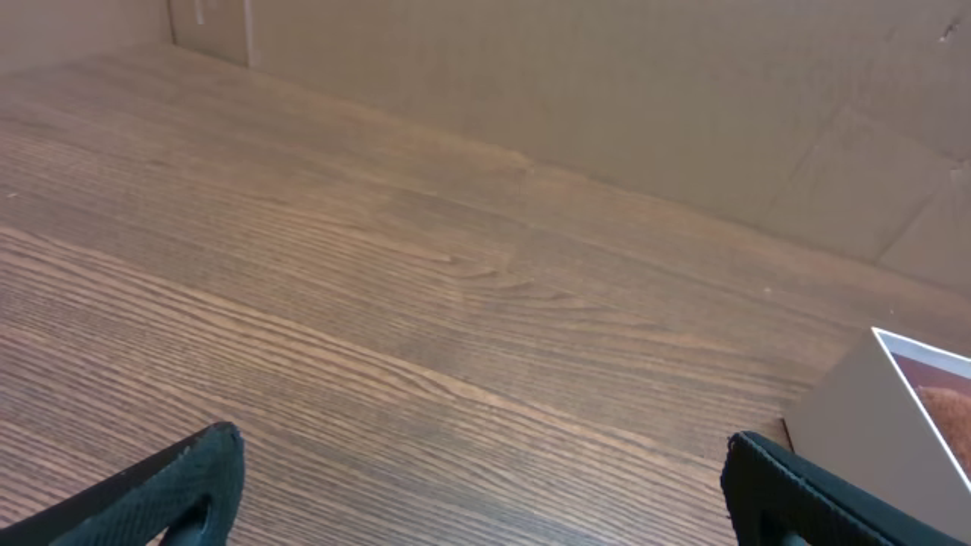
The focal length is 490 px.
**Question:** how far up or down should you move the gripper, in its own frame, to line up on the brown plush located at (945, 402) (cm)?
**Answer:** 10.8 centimetres down

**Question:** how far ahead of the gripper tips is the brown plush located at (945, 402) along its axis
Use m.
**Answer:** 0.139 metres

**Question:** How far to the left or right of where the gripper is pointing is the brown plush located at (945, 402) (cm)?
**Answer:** 25.0 centimetres right

